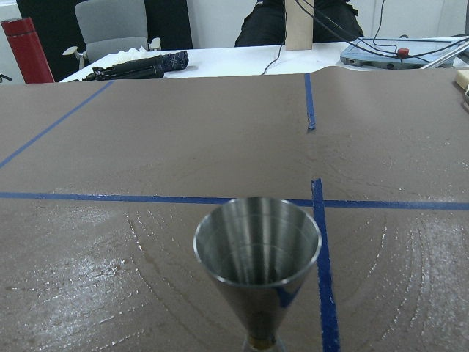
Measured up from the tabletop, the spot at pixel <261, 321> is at 0.08 m.
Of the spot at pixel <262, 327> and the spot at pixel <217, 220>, the spot at pixel <262, 327> is lower.
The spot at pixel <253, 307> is 0.10 m above the tabletop.
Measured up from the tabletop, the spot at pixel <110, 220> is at 0.00 m.
